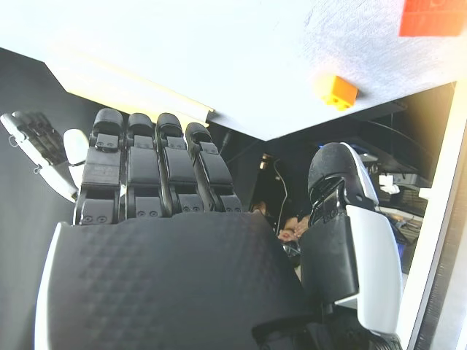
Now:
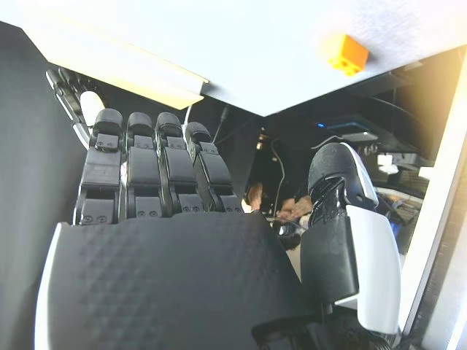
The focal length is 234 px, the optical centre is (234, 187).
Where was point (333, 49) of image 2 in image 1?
[325, 87]
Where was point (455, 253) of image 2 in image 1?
[453, 274]
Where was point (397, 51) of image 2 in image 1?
[383, 89]
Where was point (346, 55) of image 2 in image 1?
[336, 93]
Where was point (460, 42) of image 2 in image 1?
[438, 83]
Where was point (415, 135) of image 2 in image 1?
[414, 156]
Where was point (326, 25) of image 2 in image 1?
[318, 67]
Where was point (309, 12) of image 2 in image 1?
[302, 56]
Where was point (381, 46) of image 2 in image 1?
[369, 85]
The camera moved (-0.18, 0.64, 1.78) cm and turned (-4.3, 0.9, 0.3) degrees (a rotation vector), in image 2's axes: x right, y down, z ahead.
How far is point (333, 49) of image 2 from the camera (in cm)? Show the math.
In image 1: (325, 87)
Lens distortion: too large to triangulate
Depth by eye: about 19.0 cm
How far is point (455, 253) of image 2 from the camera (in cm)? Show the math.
In image 1: (453, 274)
Lens distortion: too large to triangulate
Depth by eye: about 32.5 cm
